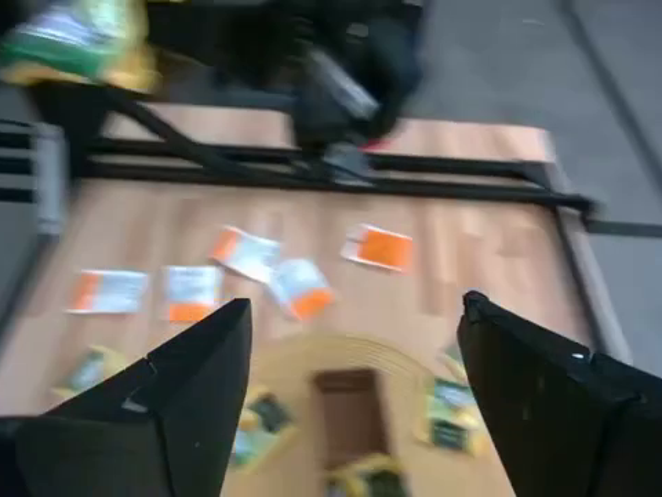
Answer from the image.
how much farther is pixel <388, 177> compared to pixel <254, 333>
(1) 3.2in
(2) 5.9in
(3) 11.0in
(2) 5.9in
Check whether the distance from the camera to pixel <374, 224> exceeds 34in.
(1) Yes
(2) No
(2) No
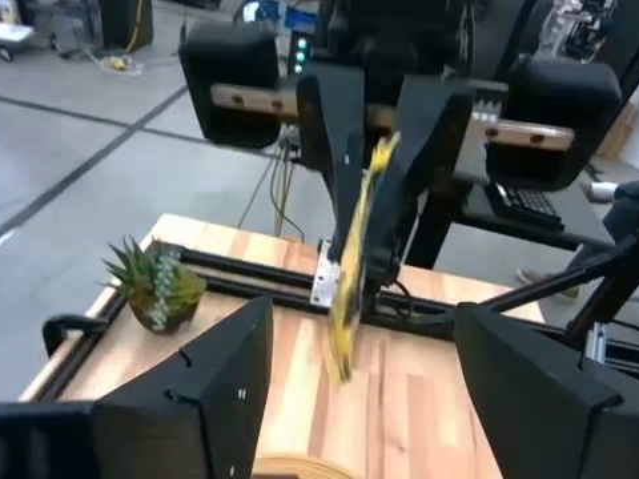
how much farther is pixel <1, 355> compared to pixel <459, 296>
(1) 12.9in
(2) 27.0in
(2) 27.0in
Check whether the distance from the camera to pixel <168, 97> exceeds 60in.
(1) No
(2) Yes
(2) Yes
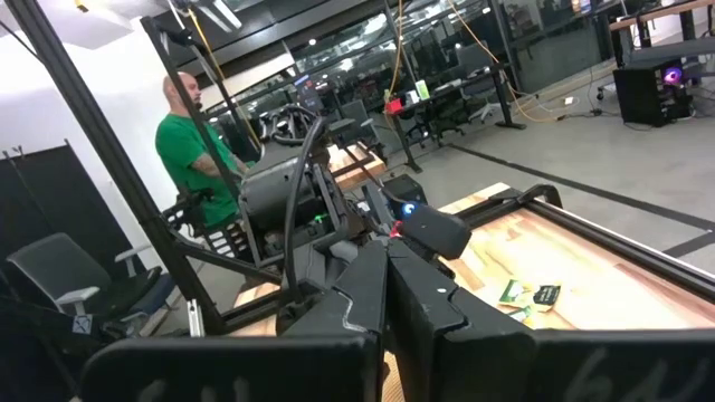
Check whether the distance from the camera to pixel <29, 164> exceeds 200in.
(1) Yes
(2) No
(2) No
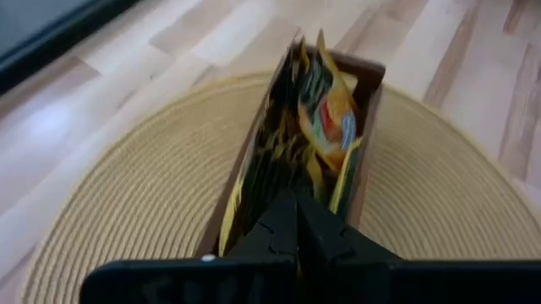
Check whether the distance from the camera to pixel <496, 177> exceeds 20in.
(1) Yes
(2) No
(2) No
